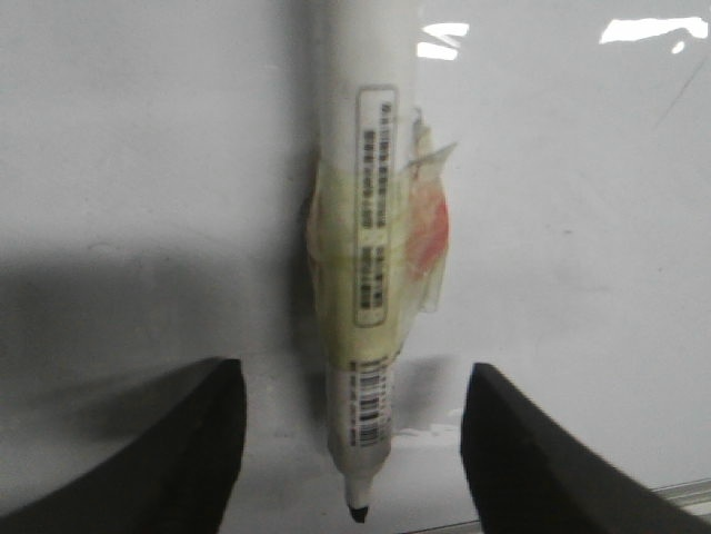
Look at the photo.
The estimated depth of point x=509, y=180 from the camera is 0.12 metres.
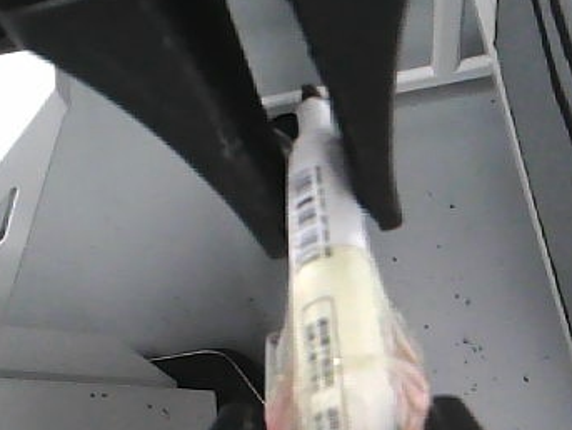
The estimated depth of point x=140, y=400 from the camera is 0.78 metres.
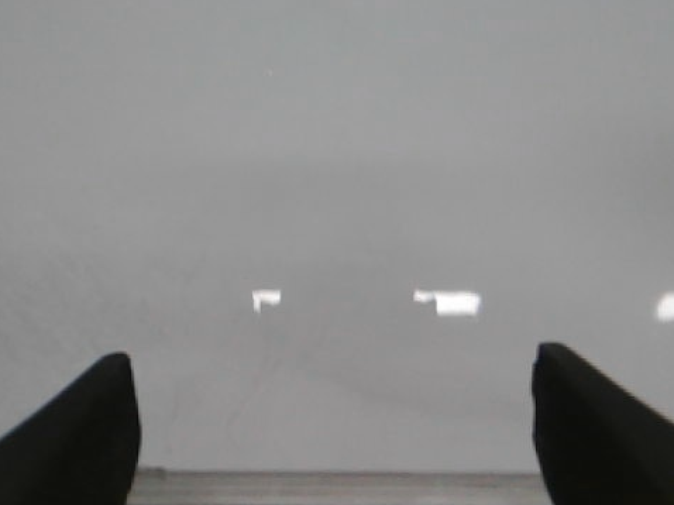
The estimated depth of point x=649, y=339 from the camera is 0.34 metres.
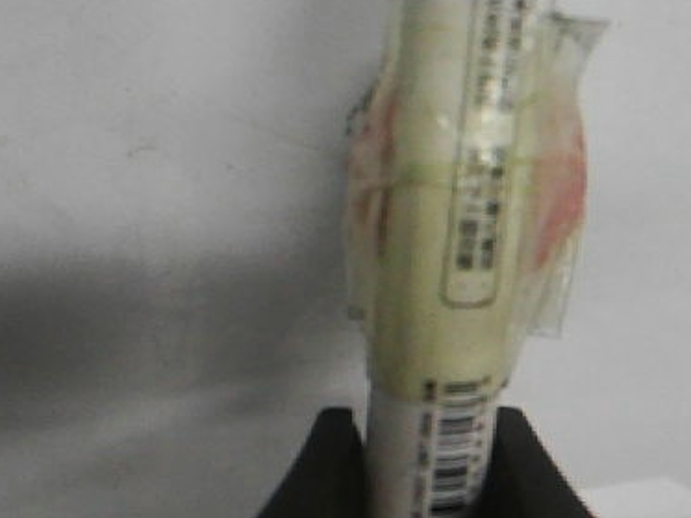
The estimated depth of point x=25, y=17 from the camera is 0.13 metres.
